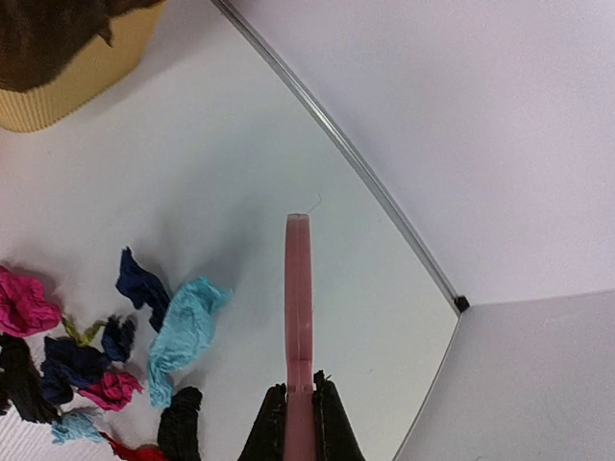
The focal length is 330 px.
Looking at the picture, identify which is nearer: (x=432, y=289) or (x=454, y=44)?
(x=454, y=44)

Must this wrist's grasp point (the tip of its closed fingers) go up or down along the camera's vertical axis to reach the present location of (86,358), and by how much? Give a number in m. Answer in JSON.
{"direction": "down", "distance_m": 0.056}

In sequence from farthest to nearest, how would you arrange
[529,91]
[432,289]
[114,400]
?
[432,289] > [529,91] > [114,400]

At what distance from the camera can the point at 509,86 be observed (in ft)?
0.978

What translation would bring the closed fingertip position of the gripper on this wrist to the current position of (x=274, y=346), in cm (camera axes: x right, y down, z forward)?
(-2.7, 7.0, 24.3)

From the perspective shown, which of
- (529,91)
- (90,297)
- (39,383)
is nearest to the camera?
(39,383)

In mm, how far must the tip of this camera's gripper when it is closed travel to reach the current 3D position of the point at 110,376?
222

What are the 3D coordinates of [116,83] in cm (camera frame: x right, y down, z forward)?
(-19.5, -15.7, 28.9)

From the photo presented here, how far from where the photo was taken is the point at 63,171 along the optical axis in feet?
0.817

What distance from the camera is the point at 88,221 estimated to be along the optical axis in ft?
0.842

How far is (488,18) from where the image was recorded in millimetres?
261

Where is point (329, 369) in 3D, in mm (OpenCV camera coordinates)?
(34, 164, 368)

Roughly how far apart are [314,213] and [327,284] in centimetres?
8.7

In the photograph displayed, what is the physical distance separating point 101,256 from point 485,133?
44.4 centimetres

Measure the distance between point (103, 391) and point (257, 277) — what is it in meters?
0.192

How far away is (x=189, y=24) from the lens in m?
0.354

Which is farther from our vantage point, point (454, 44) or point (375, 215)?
point (375, 215)

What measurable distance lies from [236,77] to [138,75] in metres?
0.124

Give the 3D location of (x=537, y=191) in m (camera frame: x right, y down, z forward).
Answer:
(0.313, -0.052, 0.357)

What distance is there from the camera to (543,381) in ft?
1.159

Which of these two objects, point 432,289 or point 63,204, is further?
point 432,289

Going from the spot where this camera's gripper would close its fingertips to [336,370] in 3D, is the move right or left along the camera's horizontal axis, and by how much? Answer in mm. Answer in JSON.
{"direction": "right", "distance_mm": 44}

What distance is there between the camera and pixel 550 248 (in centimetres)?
39.5

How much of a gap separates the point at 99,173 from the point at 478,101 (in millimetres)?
419

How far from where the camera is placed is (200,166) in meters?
0.331

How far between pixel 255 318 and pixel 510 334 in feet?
1.407

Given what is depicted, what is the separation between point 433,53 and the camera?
326 mm
